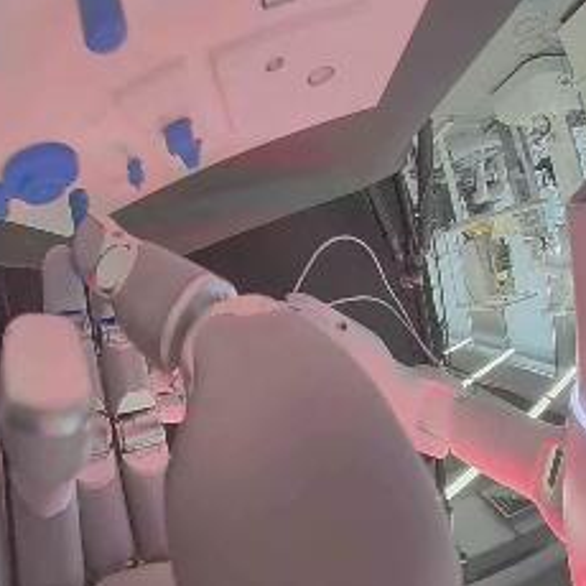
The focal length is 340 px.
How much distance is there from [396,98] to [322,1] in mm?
213

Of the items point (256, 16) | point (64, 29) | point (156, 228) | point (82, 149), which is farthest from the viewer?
point (156, 228)

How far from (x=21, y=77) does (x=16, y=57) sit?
0.050ft

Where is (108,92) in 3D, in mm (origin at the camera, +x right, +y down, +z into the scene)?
(-113, -111, 192)

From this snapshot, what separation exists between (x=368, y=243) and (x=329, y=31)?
1.951 ft

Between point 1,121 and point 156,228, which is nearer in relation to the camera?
point 1,121

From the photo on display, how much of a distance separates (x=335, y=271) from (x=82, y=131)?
0.636 m

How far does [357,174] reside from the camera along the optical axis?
64.3 cm

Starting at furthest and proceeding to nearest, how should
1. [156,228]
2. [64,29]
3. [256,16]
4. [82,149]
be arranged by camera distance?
[156,228]
[82,149]
[256,16]
[64,29]

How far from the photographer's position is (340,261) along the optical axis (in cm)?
79.8

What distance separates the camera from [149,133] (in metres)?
0.260

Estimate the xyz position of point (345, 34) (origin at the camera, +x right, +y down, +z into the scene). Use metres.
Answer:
(0.046, -0.152, 0.237)

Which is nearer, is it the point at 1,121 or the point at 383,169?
the point at 1,121

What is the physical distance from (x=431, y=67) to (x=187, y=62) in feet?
0.852

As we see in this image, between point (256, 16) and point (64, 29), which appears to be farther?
point (256, 16)

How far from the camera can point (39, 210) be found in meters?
0.279

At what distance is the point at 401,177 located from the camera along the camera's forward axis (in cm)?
83.4

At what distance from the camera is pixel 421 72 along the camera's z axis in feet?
1.112

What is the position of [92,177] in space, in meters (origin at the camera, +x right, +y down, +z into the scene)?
(-0.179, -0.093, 0.278)

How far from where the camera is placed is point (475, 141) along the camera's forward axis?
10.009 ft

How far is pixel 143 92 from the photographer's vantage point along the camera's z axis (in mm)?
211

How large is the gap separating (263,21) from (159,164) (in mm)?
171

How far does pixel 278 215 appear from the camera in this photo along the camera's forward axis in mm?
752
